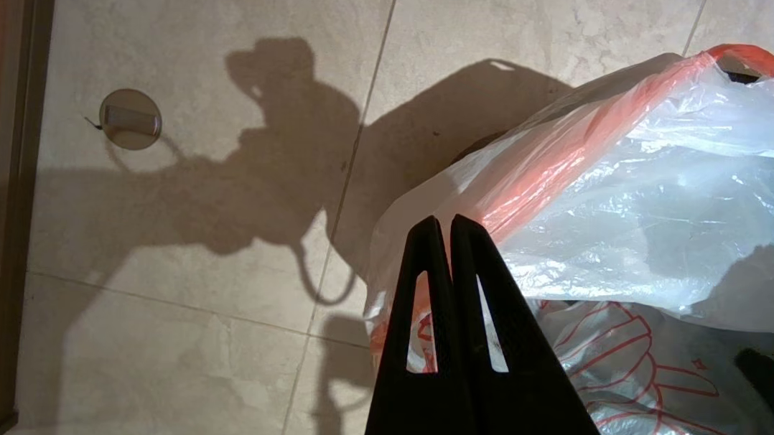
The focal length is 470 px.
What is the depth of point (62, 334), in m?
0.52
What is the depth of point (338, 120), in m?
0.49
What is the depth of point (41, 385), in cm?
53.2
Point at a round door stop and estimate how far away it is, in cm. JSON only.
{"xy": [129, 120], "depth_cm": 47.4}
